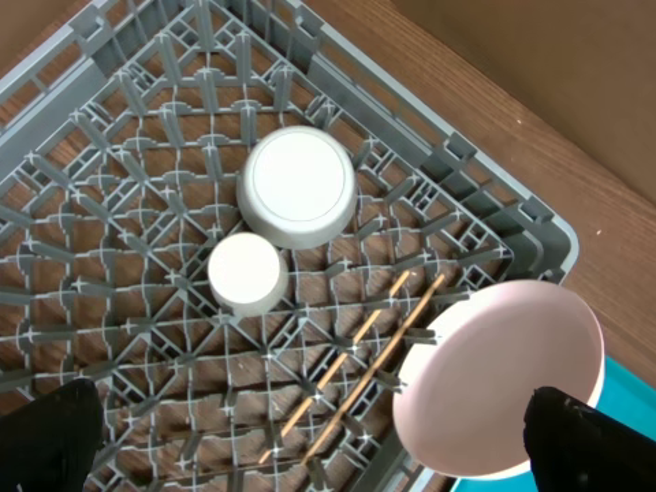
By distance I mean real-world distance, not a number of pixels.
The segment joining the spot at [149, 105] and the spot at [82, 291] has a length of 210mm.
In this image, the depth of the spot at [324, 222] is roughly 396mm.
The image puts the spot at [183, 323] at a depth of 437mm.
